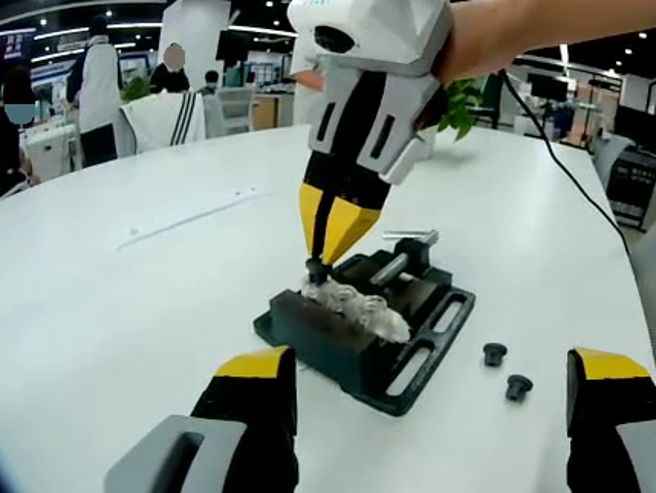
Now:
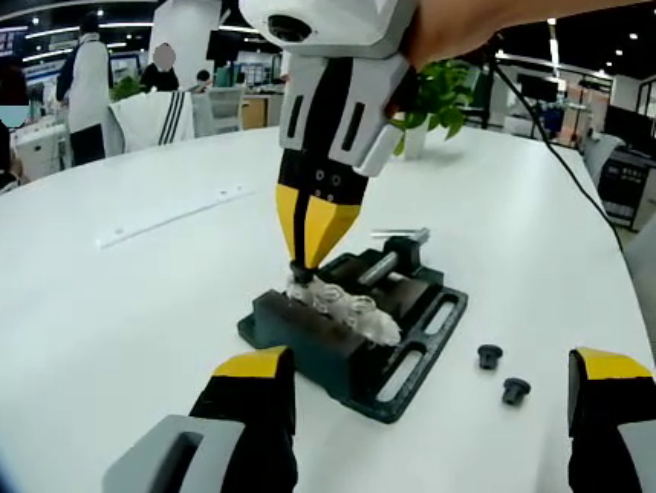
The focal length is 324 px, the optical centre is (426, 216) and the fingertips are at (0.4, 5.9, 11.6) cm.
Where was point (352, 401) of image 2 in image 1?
[364, 395]
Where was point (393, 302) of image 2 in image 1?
[403, 301]
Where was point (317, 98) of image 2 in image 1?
[348, 107]
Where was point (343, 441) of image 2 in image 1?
[352, 435]
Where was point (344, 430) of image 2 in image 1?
[354, 424]
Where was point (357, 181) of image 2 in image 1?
[380, 187]
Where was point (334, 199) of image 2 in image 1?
[358, 202]
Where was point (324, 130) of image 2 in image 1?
[354, 138]
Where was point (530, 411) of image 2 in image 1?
[532, 407]
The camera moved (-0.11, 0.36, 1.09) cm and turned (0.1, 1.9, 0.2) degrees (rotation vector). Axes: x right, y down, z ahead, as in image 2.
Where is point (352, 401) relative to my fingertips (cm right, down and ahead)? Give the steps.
Match in image 1: (364, 395)
Lens distortion: too large to triangulate
Depth by eye ≈ 17.4 cm
Right of the camera ≈ -4.6 cm
Down from the camera ≈ 11.6 cm
Offset = (right, down, depth) - fingertips = (-4.6, 11.6, 17.4) - (0.4, 5.9, 11.6) = (-5.0, 5.7, 5.8) cm
Between the fingers? no
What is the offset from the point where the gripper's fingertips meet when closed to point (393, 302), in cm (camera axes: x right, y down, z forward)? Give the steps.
Match in image 1: (403, 301)
Lens distortion: small
Without the rotation = (403, 301) rotated by (-0.1, -1.9, -0.2) degrees = (392, 302)
Shift in x = 392 - 393 = -1 px, too small to triangulate
Depth by eye ≈ 23.7 cm
Right of the camera ≈ -2.5 cm
Down from the camera ≈ 6.5 cm
Offset = (right, down, depth) - fingertips = (-2.5, 6.5, 23.7) - (0.4, 5.9, 11.6) = (-2.9, 0.6, 12.1) cm
Between the fingers? no
